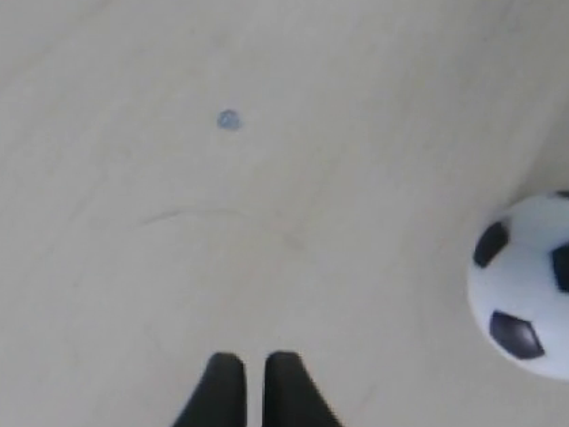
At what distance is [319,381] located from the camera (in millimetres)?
157

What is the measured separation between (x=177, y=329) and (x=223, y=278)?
17 mm

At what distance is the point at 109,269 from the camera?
14.7 centimetres

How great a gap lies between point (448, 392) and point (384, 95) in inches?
2.83

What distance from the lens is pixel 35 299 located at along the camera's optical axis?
14.9cm

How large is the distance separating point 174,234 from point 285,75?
42mm

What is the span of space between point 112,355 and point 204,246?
35 millimetres

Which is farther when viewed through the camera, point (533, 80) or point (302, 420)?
point (533, 80)

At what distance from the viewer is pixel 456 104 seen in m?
0.139

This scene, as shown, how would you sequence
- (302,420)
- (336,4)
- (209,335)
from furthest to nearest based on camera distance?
(209,335) > (336,4) > (302,420)

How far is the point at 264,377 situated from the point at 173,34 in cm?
7.0

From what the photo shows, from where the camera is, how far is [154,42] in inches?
5.25

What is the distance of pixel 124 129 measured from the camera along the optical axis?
13.8 cm

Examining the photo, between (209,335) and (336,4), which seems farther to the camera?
(209,335)

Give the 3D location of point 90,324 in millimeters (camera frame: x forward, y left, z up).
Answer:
(151, 44, -25)

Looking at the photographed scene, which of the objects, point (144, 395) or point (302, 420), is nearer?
point (302, 420)

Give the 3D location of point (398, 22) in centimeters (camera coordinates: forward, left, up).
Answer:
(13.4, -2.2, 3.8)

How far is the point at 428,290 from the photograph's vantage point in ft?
0.498

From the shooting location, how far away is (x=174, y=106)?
137 mm

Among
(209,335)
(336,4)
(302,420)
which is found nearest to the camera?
(302,420)

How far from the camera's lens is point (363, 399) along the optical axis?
0.159 metres

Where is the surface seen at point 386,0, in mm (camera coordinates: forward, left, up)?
(133, -20, 42)

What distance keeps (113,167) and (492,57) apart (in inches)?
3.18
